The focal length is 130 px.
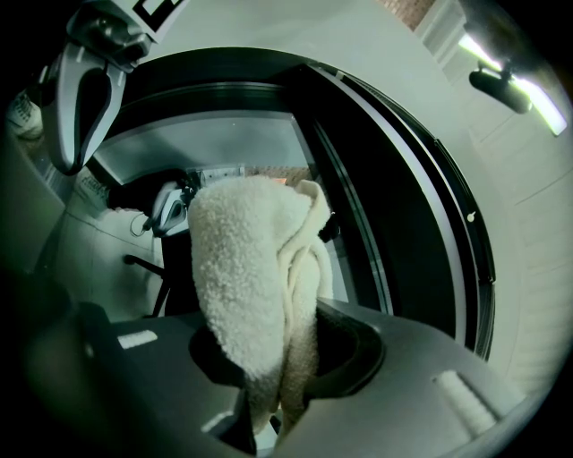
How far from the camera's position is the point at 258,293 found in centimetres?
5.7

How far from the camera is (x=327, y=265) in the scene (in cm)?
9.2

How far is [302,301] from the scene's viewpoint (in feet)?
0.237

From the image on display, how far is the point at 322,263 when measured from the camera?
89 millimetres

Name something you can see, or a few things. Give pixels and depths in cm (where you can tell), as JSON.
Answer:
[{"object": "glass", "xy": [234, 148]}, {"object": "cloth", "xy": [254, 294], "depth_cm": 5.7}]

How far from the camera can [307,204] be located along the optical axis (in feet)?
0.273

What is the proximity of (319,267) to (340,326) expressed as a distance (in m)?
0.039

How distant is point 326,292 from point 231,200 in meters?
0.083

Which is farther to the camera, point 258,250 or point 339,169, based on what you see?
point 339,169

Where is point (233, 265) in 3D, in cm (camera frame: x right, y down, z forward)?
(-2.4, 1.7, 5.6)

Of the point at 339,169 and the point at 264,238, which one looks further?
the point at 339,169

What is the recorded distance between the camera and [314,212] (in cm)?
8.4

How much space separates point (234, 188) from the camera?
63 mm

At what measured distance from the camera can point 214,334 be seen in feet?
0.154

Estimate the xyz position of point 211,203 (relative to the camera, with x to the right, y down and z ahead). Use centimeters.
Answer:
(-3.7, -1.1, 6.0)

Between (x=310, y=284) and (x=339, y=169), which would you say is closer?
(x=310, y=284)

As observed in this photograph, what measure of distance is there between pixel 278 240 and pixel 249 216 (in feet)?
0.069

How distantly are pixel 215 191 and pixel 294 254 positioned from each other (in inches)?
2.12
